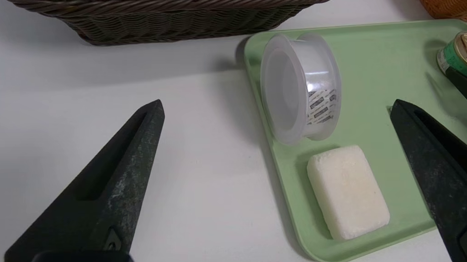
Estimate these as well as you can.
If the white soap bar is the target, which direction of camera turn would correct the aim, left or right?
Right
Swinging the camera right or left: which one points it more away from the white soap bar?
Left
